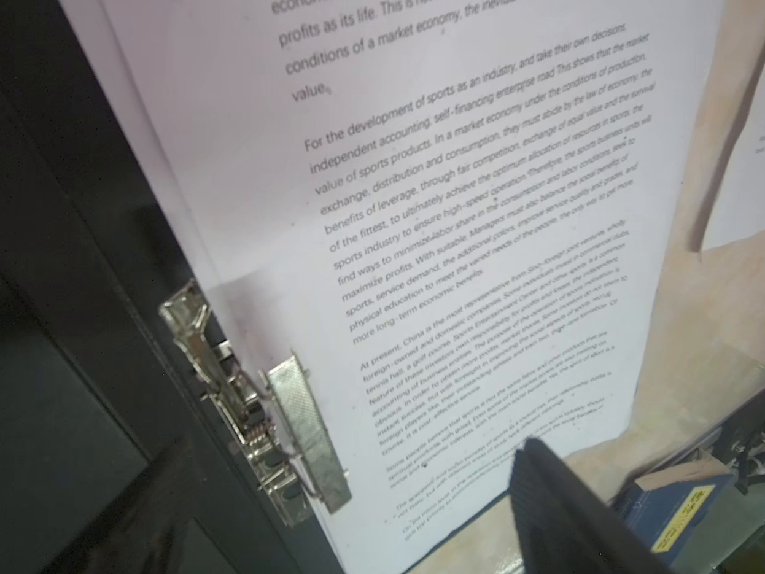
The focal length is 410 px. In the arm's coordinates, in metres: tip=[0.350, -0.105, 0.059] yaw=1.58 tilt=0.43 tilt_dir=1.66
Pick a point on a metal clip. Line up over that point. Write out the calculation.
Metal clip: pixel (260, 422)
Spot straight below the gripper: (308, 375)
Error right in the picture ≈ -0.013 m
Error up in the picture ≈ -0.028 m
Picture right, in the arm's axes = (cos(yaw), sin(yaw)) = (cos(1.58), sin(1.58)) = (-0.009, 1.000)
Picture up, in the arm's axes = (-sin(yaw), cos(yaw)) = (-1.000, -0.009)
Move = error right · picture right + error up · picture up = -0.013 · (-0.009, 1.000) + (-0.028) · (-1.000, -0.009) = (0.028, -0.013) m
New position = tip + move = (0.350, -0.105) + (0.028, -0.013) = (0.378, -0.118) m
Distance to move = √(0.028² + (-0.013)²) = 0.031 m
Already lined up (within 0.02 m)? 0.031 ≥ 0.02, so no
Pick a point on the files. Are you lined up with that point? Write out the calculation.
Files: pixel (417, 178)
Spot straight below the gripper: (308, 375)
Error right in the picture ≈ 0.046 m
Error up in the picture ≈ 0.043 m
Picture right, in the arm's axes = (cos(yaw), sin(yaw)) = (cos(1.58), sin(1.58)) = (-0.009, 1.000)
Picture up, in the arm's axes = (-sin(yaw), cos(yaw)) = (-1.000, -0.009)
Move = error right · picture right + error up · picture up = 0.046 · (-0.009, 1.000) + 0.043 · (-1.000, -0.009) = (-0.043, 0.046) m
New position = tip + move = (0.350, -0.105) + (-0.043, 0.046) = (0.307, -0.059) m
Distance to move = √((-0.043)² + 0.046²) = 0.063 m
Lined up (within 0.02 m)? 0.063 ≥ 0.02, so no
